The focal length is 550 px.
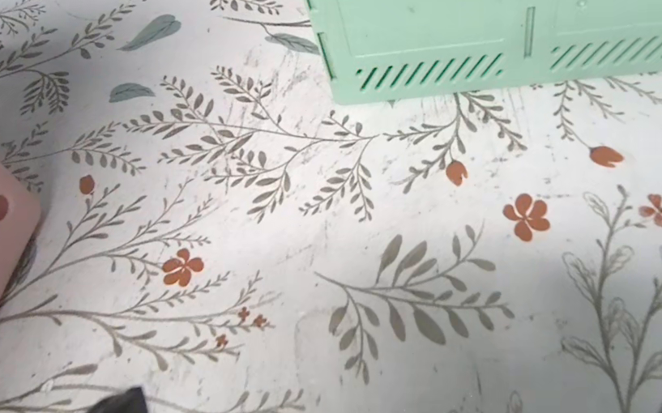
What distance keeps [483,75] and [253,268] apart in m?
0.121

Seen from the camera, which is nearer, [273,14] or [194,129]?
[194,129]

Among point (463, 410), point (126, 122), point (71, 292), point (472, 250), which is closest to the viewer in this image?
point (463, 410)

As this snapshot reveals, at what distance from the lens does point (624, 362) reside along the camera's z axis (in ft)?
0.553

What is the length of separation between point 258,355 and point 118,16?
8.18 inches

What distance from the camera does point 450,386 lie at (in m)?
0.179

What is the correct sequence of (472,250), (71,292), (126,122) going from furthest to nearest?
(126,122) → (71,292) → (472,250)

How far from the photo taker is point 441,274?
19.8 cm

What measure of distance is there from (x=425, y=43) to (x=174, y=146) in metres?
0.120

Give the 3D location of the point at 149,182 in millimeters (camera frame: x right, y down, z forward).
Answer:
(-75, -12, 248)

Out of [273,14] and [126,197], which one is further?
[273,14]

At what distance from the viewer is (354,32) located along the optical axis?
21.5 centimetres

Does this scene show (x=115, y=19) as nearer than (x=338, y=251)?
No

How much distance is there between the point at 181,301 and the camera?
0.217m

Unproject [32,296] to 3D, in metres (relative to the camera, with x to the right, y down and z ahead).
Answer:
(-0.111, 0.029, 0.234)

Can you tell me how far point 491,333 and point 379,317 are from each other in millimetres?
38

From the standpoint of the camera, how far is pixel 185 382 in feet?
0.663

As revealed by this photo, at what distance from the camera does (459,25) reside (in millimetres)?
209

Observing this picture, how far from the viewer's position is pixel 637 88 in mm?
216

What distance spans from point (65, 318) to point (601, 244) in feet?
0.648

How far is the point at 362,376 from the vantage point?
0.187 meters

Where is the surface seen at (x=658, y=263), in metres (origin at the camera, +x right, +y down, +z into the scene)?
(0.114, 0.019, 0.180)
